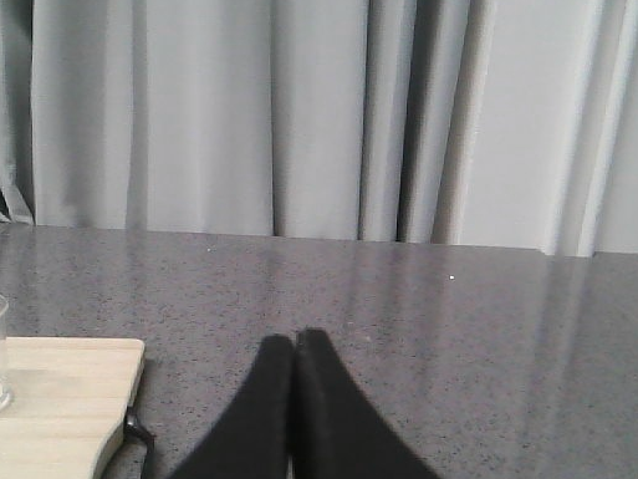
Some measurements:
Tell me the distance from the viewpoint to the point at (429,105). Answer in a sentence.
The depth is 76.3 cm.
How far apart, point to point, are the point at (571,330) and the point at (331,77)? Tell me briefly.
Roughly 38.6 cm in a straight line.
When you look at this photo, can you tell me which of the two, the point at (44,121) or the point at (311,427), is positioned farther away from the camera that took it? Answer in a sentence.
The point at (44,121) is deeper.
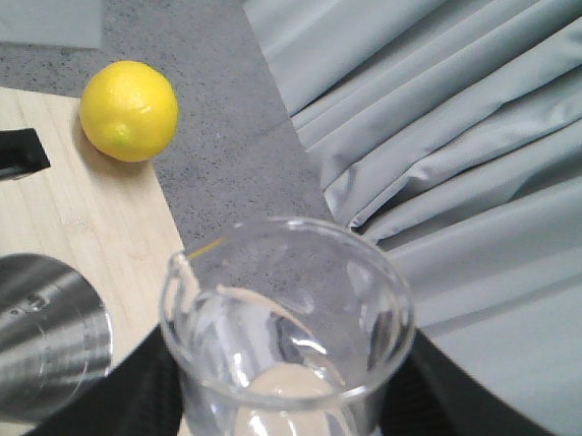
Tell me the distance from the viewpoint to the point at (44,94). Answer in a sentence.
The depth is 34.7 cm.
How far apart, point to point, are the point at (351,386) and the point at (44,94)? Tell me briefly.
Roughly 33.5 cm in a straight line.
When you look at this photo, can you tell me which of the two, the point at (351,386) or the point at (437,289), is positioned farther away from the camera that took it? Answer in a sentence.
The point at (437,289) is deeper.
